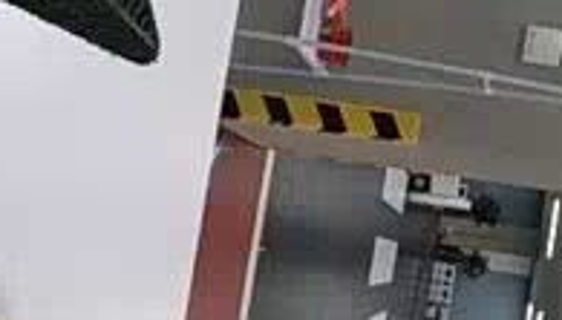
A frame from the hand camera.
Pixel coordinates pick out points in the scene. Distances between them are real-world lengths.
The direct distance between the spot at pixel column 44, row 304 and the spot at pixel column 364, row 96 works out to 180.5 cm.
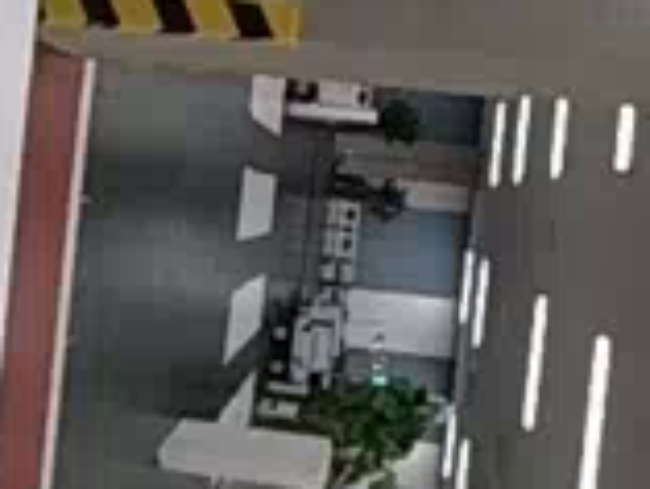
The direct distance between the spot at pixel column 647, row 209 and the spot at pixel column 254, row 2 works out to 424.6 cm.
